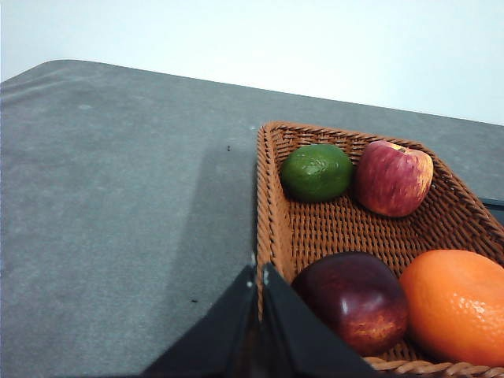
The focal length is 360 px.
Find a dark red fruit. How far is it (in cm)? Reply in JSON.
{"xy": [356, 299], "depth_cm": 19.2}
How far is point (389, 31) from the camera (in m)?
0.659
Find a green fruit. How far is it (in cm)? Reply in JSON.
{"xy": [316, 172], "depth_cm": 33.6}
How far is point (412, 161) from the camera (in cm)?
33.1
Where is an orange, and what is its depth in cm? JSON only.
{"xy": [457, 302], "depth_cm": 20.5}
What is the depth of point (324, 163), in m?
0.340
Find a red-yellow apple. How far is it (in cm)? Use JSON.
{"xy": [393, 178], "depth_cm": 33.1}
